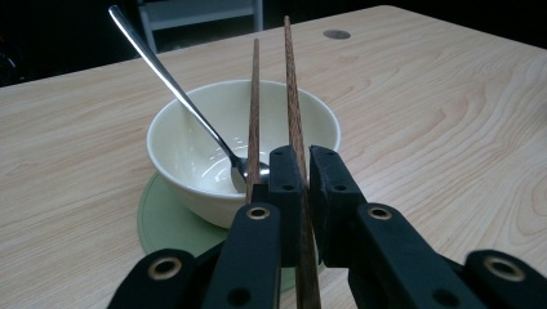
Operator: What's the camera depth reading for the point at (85, 215), in inches?
Robot: 8.2 in
Operator: the bowl seen at (187, 155) vs the point at (97, 31), which is further away
Robot: the point at (97, 31)
Operator: What's the camera's distance to the point at (419, 180), in inches?
Robot: 9.5 in
